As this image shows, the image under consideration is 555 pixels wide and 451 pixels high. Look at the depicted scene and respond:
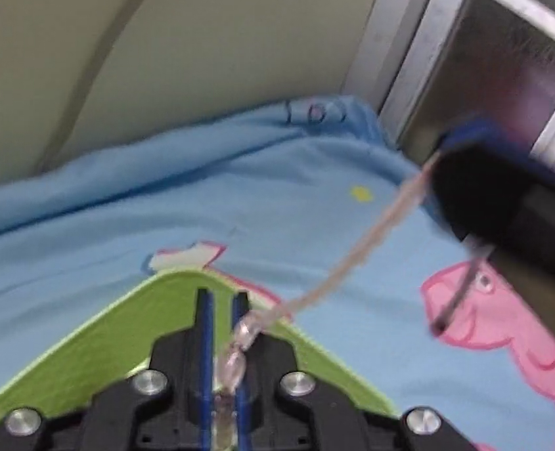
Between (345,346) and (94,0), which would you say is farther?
(345,346)

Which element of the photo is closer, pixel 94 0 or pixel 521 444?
pixel 94 0

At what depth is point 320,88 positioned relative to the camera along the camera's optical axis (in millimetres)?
490

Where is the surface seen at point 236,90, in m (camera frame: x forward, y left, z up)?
(0.387, 0.038, 0.134)

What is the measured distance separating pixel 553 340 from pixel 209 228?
14.68 inches

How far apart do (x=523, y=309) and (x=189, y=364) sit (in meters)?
0.397

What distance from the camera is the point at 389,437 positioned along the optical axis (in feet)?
0.240

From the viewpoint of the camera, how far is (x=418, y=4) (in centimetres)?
43.1

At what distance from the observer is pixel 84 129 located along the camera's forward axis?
0.956 ft

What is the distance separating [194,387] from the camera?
3.10 inches

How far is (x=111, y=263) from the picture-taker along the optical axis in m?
0.270

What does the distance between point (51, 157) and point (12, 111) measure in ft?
0.187

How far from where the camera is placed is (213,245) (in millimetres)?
309

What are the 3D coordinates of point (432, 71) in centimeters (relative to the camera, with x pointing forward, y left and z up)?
(48.8, -21.4, 20.2)

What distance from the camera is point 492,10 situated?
39.3 centimetres

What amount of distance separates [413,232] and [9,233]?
36.4 centimetres

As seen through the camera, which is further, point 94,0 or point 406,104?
point 406,104

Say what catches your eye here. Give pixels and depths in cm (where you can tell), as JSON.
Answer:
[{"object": "green tray", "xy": [95, 341], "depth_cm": 18.9}, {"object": "pale pink bead necklace", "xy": [351, 265]}]
